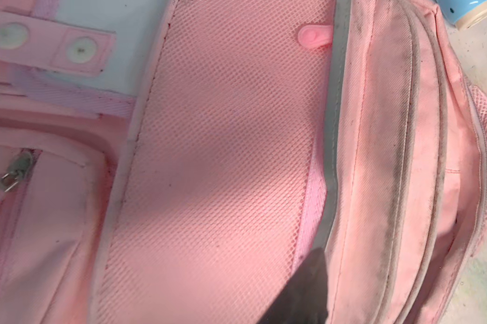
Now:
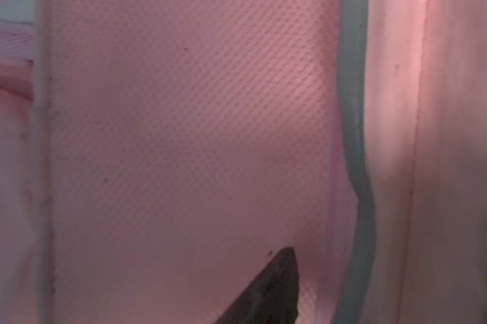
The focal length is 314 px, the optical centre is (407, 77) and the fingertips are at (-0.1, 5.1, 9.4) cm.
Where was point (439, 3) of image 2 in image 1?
[368, 95]
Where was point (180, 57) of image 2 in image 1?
[227, 114]
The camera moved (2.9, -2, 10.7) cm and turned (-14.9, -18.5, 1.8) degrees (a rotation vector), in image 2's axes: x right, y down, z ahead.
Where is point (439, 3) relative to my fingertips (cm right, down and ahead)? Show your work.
Match in image 1: (368, 95)
Lens distortion: small, but non-square pixels can throw off triangulation
Depth by eye ≈ 8.4 cm
Right of the camera = (x − centre x) × depth / focal length = (439 − 407) × 8.4 / 314 = 0.9 cm
Down from the camera = (y − centre y) × depth / focal length = (3 − 77) × 8.4 / 314 = -2.0 cm
From the fingertips = (right, down, depth) − fingertips = (0.9, -2.0, 8.4) − (-0.1, 5.1, 9.4) = (1.0, -7.1, -1.0) cm
Is that point where the fingertips would close? no
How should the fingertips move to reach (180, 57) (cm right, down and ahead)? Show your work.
Match in image 1: (227, 114)
Lens distortion: small
Without the rotation = (227, 114) rotated by (14.9, 18.5, -1.8) degrees = (344, 35)
Parallax in x = 344 − 180 = 164 px
Pixels from centre = 344 − 407 = -63 px
Depth = (focal length × move right − pixels from centre × move ahead) / parallax = (314 × 2.9 − (-63) × 10.7) / 164 = (910.6 − (-674.1)) / 164 = 1584.7 / 164 = 9.7 cm
Right of the camera = (x − centre x) × depth / focal length = (180 − 407) × 9.7 / 314 = -7.0 cm
Down from the camera = (y − centre y) × depth / focal length = (57 − 77) × 9.7 / 314 = -0.6 cm
From the fingertips = (right, down, depth) − fingertips = (-7.0, -0.6, 9.7) − (-0.1, 5.1, 9.4) = (-6.9, -5.7, 0.3) cm
Is that point where the fingertips would close? no
